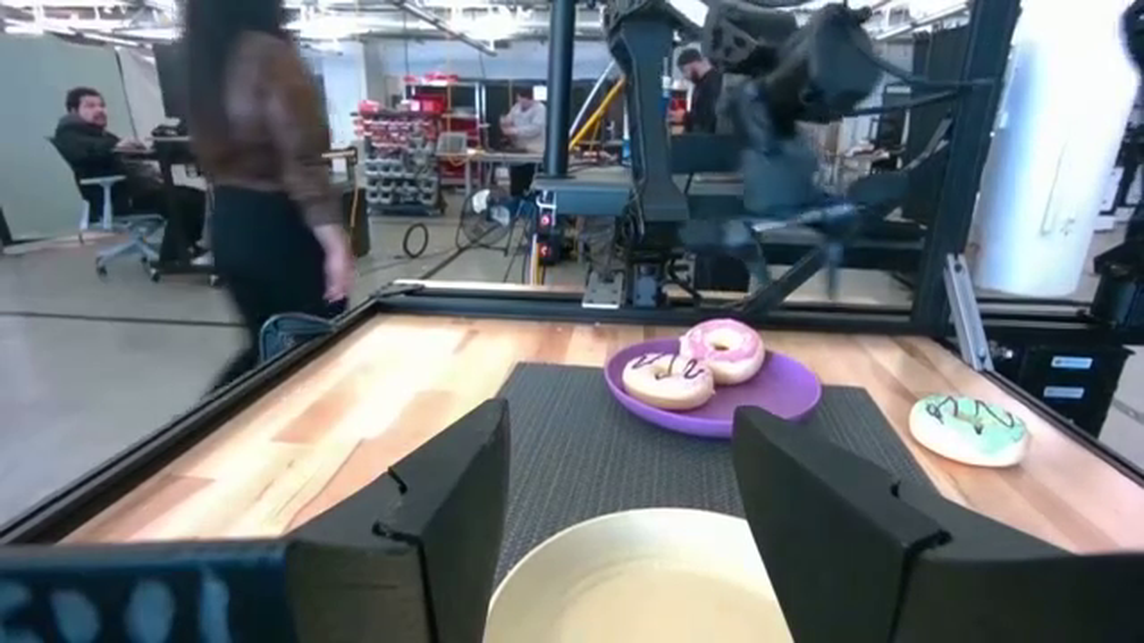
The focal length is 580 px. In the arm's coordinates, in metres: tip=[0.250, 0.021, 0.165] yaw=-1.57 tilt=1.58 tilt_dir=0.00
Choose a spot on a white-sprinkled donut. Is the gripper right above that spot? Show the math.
White-sprinkled donut: at (667, 377)
Spot straight below the gripper: below the image
Offset right in the image ≈ 0.072 m
Offset up in the image ≈ 0.377 m
Image right, in the arm's axes = (cos(yaw), sin(yaw)) = (cos(-1.57), sin(-1.57)) = (0.001, -1.000)
Image up, in the arm's axes = (-sin(yaw), cos(yaw)) = (1.000, 0.001)
Move = offset right * image right + offset up * image up = 0.072 * (0.001, -1.000) + 0.377 * (1.000, 0.001) = (0.377, -0.072) m
New position = tip + move = (0.250, 0.021) + (0.377, -0.072) = (0.627, -0.051) m
Length of the move = sqrt(0.377^2 + (-0.072)^2) = 0.384 m
Lined up (within 0.02 m)? 0.384 >= 0.02, so no
